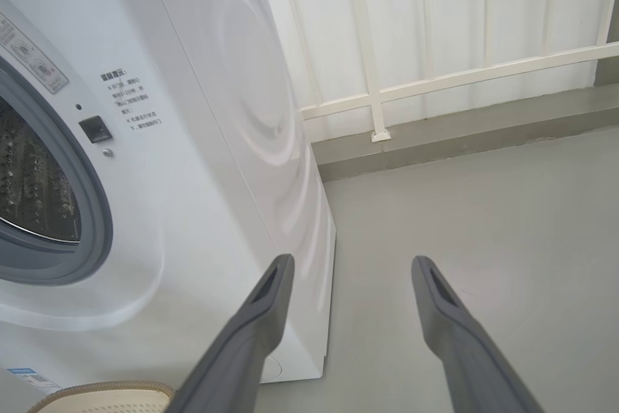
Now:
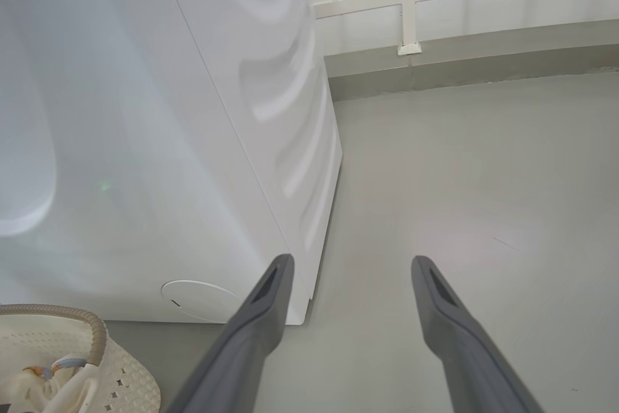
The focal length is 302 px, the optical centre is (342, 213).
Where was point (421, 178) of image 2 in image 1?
[402, 245]
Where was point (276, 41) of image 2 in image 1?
[290, 171]
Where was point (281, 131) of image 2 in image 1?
[297, 232]
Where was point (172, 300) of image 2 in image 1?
hidden
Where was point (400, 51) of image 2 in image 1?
[373, 139]
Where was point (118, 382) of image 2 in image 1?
out of view
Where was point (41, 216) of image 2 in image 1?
[131, 312]
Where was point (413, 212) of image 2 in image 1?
[398, 275]
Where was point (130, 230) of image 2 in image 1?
[201, 317]
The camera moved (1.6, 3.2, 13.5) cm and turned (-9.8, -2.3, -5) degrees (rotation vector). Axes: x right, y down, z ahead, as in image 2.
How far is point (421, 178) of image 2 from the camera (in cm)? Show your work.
Same point in image 1: (402, 245)
Lens distortion: small
Corrected for the turn = (402, 245) rotated by (9.8, 2.3, 5) degrees = (414, 199)
Disparity in y = 199 - 178 = 21 px
Pixels from centre = 199 - 213 = -14 px
Depth = (focal length * move down - pixels from centre * move ahead) / disparity = (302 * 3.2 - (-14) * 13.5) / 21 = (966.4 - (-189)) / 21 = 1155.4 / 21 = 55.0 cm
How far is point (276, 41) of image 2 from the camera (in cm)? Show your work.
Same point in image 1: (290, 171)
Lens distortion: small
Corrected for the turn = (290, 171) rotated by (9.8, 2.3, 5) degrees = (307, 113)
Disparity in y = 113 - 41 = 72 px
Pixels from centre = 113 - 213 = -100 px
Depth = (focal length * move down - pixels from centre * move ahead) / disparity = (302 * 3.2 - (-100) * 13.5) / 72 = (966.4 - (-1350)) / 72 = 2316.4 / 72 = 32.2 cm
